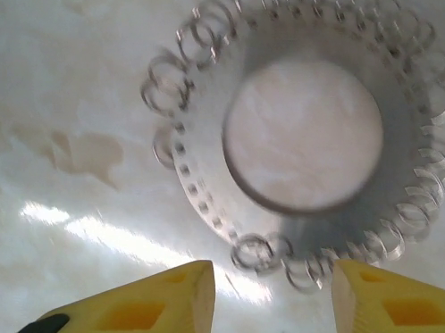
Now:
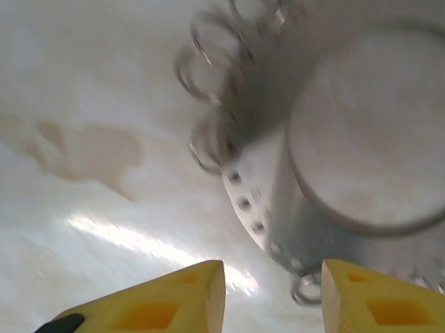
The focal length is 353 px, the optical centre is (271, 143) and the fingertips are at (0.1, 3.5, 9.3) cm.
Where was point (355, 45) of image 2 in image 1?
[269, 74]
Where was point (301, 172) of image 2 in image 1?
[235, 167]
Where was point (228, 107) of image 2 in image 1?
[178, 120]
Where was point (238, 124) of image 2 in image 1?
[186, 132]
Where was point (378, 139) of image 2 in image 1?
[293, 142]
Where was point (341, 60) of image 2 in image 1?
[260, 86]
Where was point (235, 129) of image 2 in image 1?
[184, 135]
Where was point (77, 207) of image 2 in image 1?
[76, 194]
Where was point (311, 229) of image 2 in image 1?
[244, 209]
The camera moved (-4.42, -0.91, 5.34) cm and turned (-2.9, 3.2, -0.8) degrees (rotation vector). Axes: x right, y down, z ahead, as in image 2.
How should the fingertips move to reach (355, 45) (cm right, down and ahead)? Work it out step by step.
Match in image 1: (269, 74)
Lens distortion: small
With the camera's turn undone = (269, 74) rotated by (2.9, -3.2, 0.8) degrees = (250, 55)
Parallax in x = 250 - 355 = -105 px
Pixels from centre = 250 - 271 = -21 px
Depth = (focal length × move right - pixels from centre × move ahead) / parallax = (353 × (-4.42) - (-21) × 5.34) / (-105) = (-1560.26 - (-112.14)) / (-105) = -1448.12 / (-105) = 13.8 cm
Right of the camera = (x - centre x) × depth / focal length = (355 - 271) × 13.8 / 353 = 3.3 cm
Down from the camera = (y - centre y) × depth / focal length = (45 - 143) × 13.8 / 353 = -3.8 cm
Offset = (right, down, depth) - fingertips = (3.3, -3.8, 13.8) - (0.1, 3.5, 9.3) = (3.2, -7.3, 4.5) cm
Between the fingers? no
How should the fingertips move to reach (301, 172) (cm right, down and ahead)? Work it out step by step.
Match in image 1: (235, 167)
Lens distortion: small
With the camera's turn undone = (235, 167) rotated by (2.9, -3.2, 0.8) degrees = (215, 149)
Parallax in x = 215 - 301 = -86 px
Pixels from centre = 215 - 271 = -56 px
Depth = (focal length × move right - pixels from centre × move ahead) / parallax = (353 × (-4.42) - (-56) × 5.34) / (-86) = (-1560.26 - (-299.04)) / (-86) = -1261.22 / (-86) = 14.7 cm
Right of the camera = (x - centre x) × depth / focal length = (301 - 271) × 14.7 / 353 = 1.2 cm
Down from the camera = (y - centre y) × depth / focal length = (172 - 143) × 14.7 / 353 = 1.2 cm
Offset = (right, down, depth) - fingertips = (1.2, 1.2, 14.7) - (0.1, 3.5, 9.3) = (1.1, -2.3, 5.4) cm
Between the fingers? no
